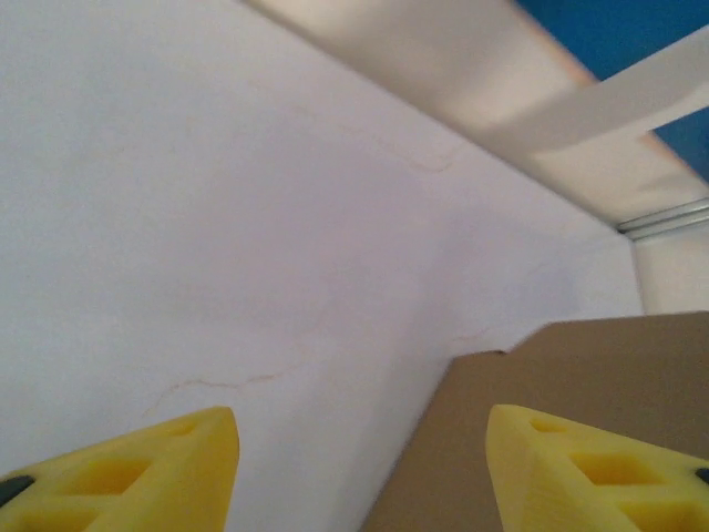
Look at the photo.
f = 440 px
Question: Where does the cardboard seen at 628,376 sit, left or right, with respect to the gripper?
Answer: right

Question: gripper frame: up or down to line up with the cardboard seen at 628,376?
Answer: down

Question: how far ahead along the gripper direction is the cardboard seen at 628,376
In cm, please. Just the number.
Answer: 12.6

